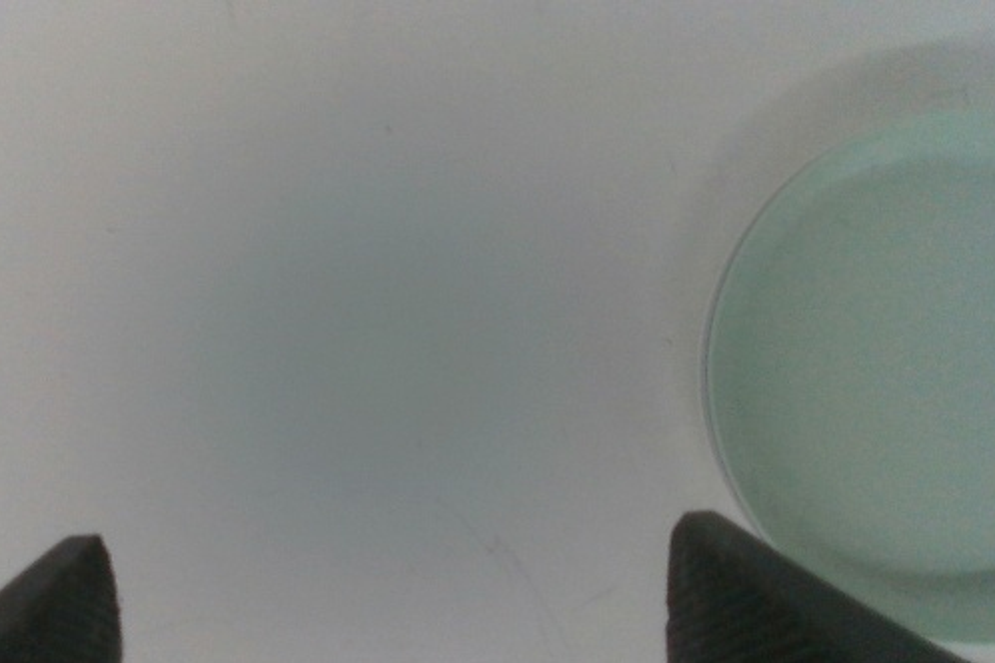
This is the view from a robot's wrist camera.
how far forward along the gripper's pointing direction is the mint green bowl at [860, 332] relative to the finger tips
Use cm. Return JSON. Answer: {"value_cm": 21.7}
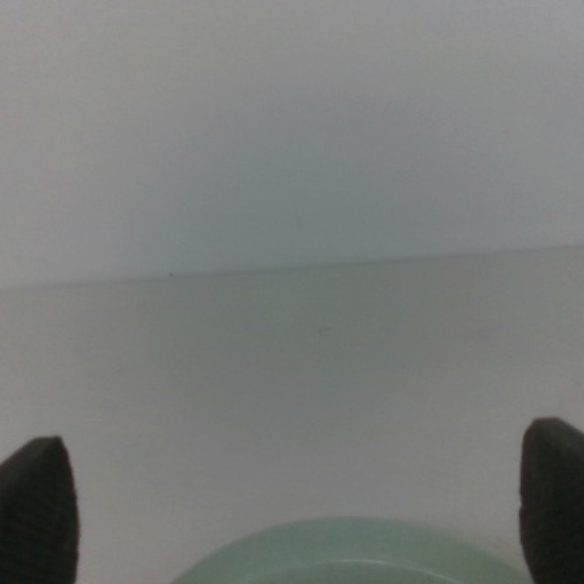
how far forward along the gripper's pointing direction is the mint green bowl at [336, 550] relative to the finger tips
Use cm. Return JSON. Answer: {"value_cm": 18.2}
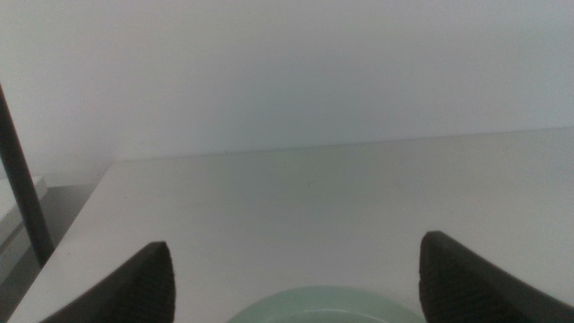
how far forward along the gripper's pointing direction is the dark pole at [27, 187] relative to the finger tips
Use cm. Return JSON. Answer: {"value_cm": 25.6}
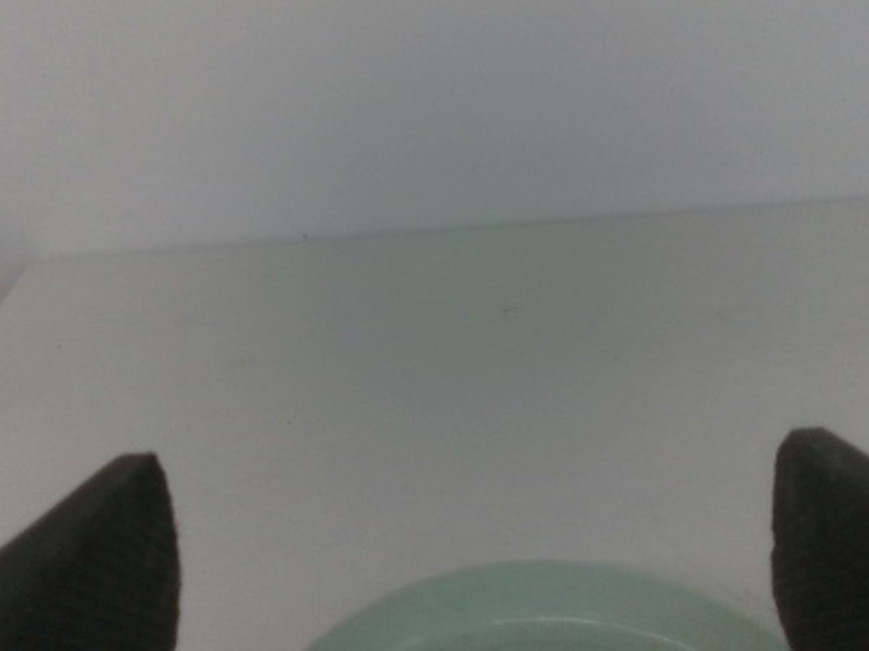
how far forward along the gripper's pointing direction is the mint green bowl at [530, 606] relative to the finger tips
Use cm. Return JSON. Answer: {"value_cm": 18.2}
